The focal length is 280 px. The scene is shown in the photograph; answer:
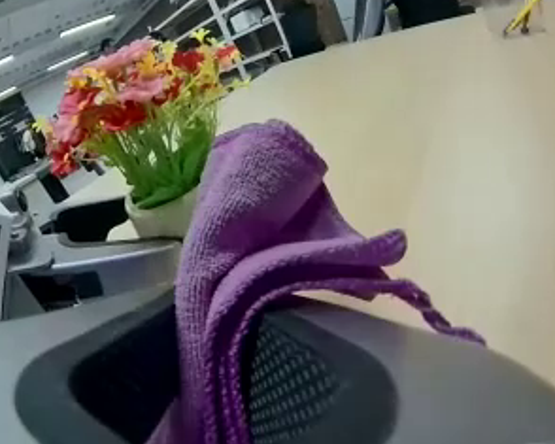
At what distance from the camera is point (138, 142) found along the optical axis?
0.606 ft

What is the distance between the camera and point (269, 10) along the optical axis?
347.1 cm

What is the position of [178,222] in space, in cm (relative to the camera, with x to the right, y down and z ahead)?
(-7.5, 0.2, 21.1)

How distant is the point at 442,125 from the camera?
30.8 centimetres

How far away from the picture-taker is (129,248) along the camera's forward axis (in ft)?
0.574

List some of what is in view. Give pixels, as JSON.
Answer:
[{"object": "purple cloth", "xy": [246, 239]}]

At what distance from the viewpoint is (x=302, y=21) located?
2.985 meters

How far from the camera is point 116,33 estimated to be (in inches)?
166.43

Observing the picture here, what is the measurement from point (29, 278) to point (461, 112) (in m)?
0.444

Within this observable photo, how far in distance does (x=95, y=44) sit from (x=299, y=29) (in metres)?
4.062

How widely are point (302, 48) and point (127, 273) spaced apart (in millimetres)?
3807

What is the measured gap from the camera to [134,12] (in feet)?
13.525

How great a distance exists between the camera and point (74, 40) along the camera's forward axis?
373.2cm

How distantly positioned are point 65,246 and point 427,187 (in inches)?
11.43

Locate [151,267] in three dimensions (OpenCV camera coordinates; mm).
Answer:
(-81, 33, 179)
